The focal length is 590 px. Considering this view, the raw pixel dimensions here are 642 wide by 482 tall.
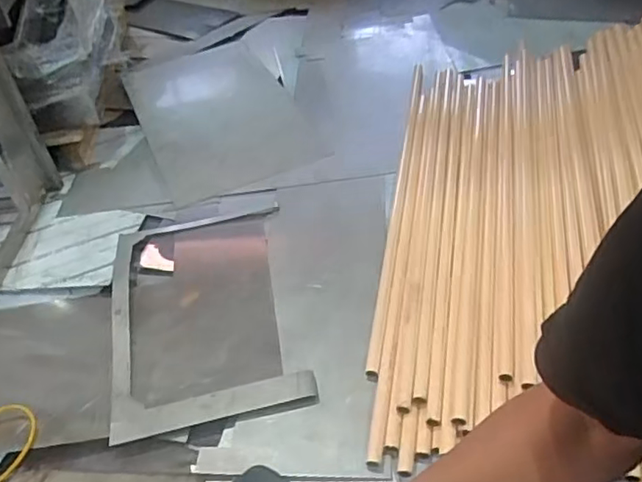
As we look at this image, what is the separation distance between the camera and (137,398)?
1.16m

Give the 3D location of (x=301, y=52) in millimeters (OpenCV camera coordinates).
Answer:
(-71, -672, 2100)

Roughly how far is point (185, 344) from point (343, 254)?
416 millimetres

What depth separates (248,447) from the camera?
3.579 ft

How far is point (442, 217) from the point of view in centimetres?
149.2

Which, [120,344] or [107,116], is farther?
[107,116]

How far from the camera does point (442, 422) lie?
1.04 meters

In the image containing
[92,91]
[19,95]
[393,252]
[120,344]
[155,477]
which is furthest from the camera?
[92,91]

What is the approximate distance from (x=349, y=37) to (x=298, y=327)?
1.39 meters

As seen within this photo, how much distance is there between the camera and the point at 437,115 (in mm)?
1771

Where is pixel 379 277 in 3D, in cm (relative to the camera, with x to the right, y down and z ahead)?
(13.1, 8.3, 132.9)

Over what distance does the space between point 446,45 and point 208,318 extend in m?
1.56

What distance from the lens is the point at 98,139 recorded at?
179.2cm

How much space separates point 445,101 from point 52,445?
54.82 inches

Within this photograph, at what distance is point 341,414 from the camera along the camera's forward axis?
1.14 meters

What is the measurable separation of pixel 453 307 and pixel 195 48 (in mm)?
1606

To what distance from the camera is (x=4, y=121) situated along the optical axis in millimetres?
1506

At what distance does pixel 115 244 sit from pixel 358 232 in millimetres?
603

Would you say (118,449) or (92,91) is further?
(92,91)

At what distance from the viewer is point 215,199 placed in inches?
61.66

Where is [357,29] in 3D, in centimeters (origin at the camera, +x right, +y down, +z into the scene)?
(14.4, -82.9, 230.3)

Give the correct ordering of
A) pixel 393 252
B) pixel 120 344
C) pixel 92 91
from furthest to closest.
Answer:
1. pixel 92 91
2. pixel 393 252
3. pixel 120 344

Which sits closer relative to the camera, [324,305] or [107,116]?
[324,305]
